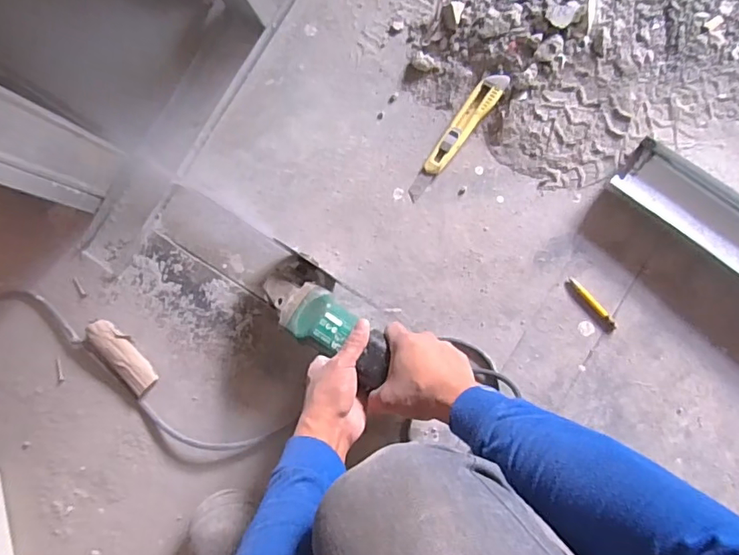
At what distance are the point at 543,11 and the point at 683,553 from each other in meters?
0.602

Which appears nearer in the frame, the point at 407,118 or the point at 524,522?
the point at 524,522

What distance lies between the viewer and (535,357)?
628 millimetres

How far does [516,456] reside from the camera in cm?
41.8

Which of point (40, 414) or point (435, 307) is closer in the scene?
point (435, 307)

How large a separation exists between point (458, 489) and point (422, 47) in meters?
0.566

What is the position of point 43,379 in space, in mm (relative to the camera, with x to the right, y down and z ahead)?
(-463, 145, 737)

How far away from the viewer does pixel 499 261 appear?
0.645m

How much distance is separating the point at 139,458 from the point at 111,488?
2.38 inches

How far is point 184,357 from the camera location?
706 millimetres

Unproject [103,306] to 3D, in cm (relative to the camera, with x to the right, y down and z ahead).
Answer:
(-37.7, 4.1, 72.9)

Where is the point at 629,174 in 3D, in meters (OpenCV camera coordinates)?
(0.325, -0.129, 0.615)

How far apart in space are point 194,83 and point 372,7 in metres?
0.278

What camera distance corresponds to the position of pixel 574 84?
634mm

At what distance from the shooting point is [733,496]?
573mm

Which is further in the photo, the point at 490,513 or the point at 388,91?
the point at 388,91

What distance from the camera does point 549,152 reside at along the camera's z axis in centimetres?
63.9

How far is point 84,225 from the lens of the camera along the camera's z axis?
0.742 metres

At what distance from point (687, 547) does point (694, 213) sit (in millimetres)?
442

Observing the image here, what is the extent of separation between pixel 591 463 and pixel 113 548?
0.656 meters

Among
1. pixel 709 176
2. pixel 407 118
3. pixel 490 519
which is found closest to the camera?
pixel 490 519

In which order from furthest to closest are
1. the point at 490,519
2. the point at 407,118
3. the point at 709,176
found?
1. the point at 407,118
2. the point at 709,176
3. the point at 490,519

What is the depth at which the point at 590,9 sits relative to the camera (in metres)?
0.622
